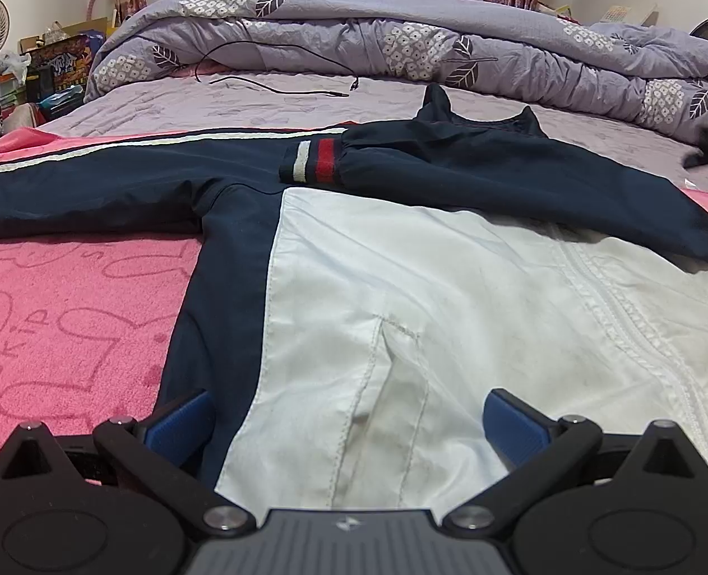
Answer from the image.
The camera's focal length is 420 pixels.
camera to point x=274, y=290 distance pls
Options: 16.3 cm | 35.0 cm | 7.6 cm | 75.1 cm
16.3 cm
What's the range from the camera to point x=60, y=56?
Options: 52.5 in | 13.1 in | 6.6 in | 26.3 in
52.5 in
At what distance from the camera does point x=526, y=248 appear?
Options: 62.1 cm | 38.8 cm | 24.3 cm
24.3 cm
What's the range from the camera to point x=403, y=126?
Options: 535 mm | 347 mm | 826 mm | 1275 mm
347 mm
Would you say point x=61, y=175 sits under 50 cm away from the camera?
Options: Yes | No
Yes
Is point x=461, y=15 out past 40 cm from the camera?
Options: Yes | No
Yes
